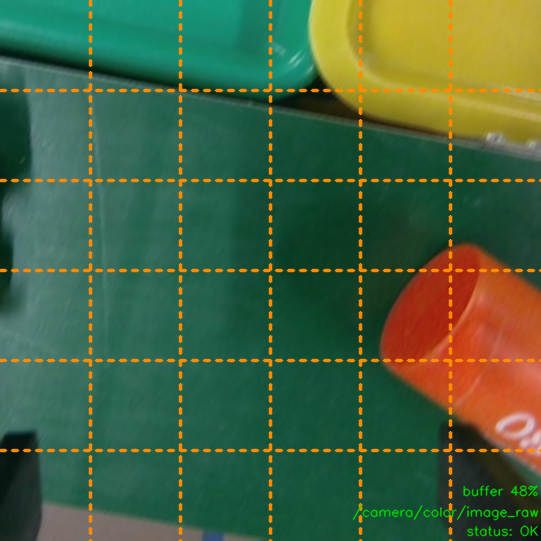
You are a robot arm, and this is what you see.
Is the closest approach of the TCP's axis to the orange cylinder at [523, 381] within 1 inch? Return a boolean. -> false
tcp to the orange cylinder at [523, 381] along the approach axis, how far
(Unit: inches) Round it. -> 1
